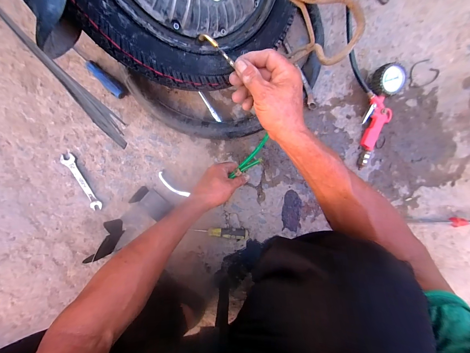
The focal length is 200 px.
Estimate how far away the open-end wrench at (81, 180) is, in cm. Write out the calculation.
Edge pixels: (63, 153), (100, 209)
Physical size across the view ~ 16.8 cm
Size in the image = sqrt((100 - 63)**2 + (209 - 153)**2) = 67 px
Depth = focal length * physical size / size in the image = 200 * 16.8 / 67 = 50.1 cm
